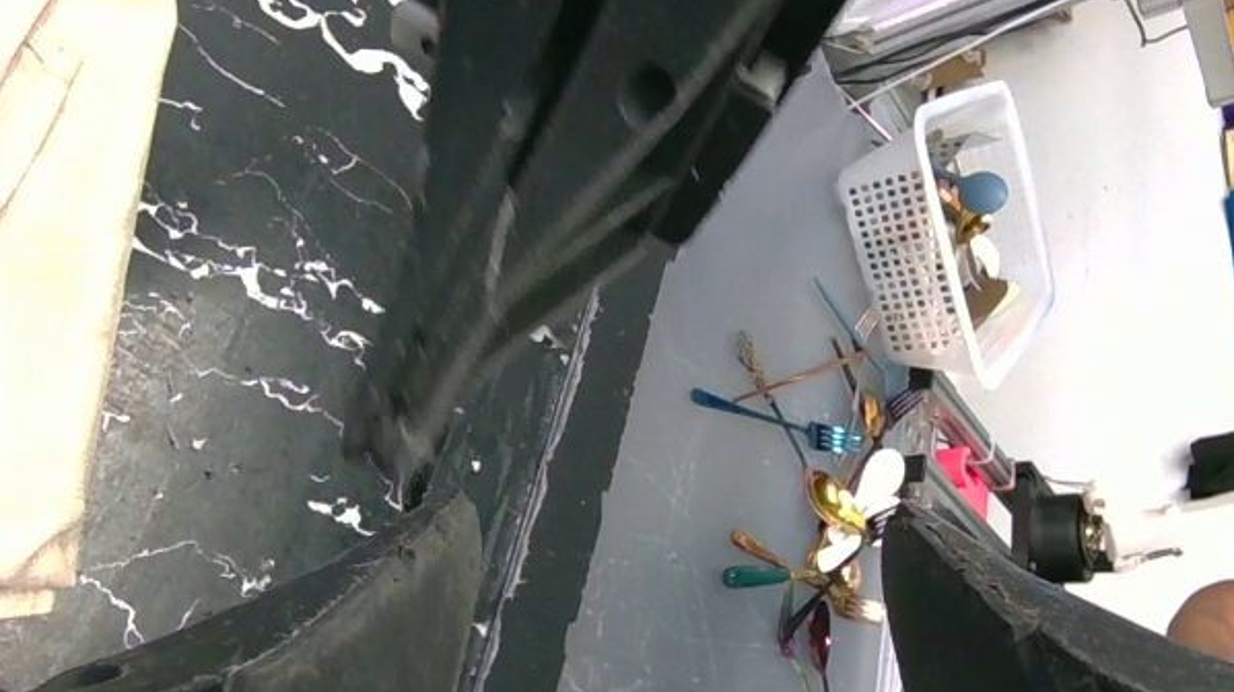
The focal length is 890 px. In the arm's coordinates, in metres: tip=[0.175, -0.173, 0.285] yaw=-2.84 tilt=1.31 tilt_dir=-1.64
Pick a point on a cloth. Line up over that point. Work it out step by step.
Cloth: pixel (5, 19)
Where the gripper would land: (59, 566)
Gap right in the picture ≈ -0.045 m
Gap up in the picture ≈ 0.186 m
Picture right, in the arm's axes = (cos(yaw), sin(yaw)) = (cos(-2.84), sin(-2.84)) = (-0.955, -0.297)
Picture up, in the arm's axes = (-sin(yaw), cos(yaw)) = (0.297, -0.955)
Move = gap right × picture right + gap up × picture up = -0.045 × (-0.955, -0.297) + 0.186 × (0.297, -0.955) = (0.098, -0.164) m
Target = tip + move = (0.175, -0.173) + (0.098, -0.164) = (0.273, -0.337) m
Length of the move = √(0.098² + (-0.164)²) = 0.191 m
Already lined up (within 0.02 m)? 0.191 ≥ 0.02, so no
